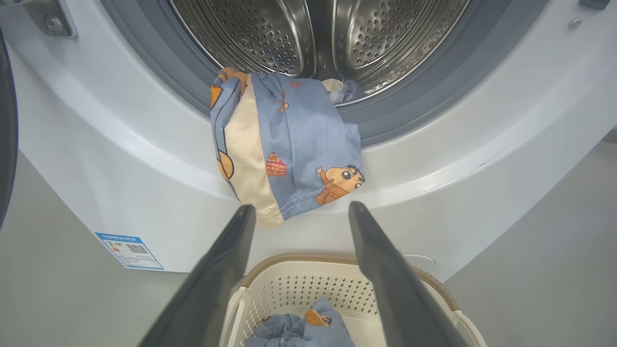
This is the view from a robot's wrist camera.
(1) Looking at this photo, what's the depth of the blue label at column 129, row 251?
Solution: 0.35 meters.
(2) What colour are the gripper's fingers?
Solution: The gripper's fingers are dark grey.
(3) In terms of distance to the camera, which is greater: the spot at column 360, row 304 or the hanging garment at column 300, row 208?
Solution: The spot at column 360, row 304.
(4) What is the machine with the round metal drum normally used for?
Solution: It is normally used for washing or drying clothes and other fabrics.
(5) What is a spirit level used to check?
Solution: A spirit level is used to check whether a surface is perfectly horizontal or vertical.
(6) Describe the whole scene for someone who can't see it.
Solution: A front-loading laundry machine is open, and a blue and cream cloth with cartoon prints hangs over the rim of its metal drum. Below it is a basket with small holes that already holds some similar printed cloth. Two dark gripper fingers reach in from the bottom of the view.
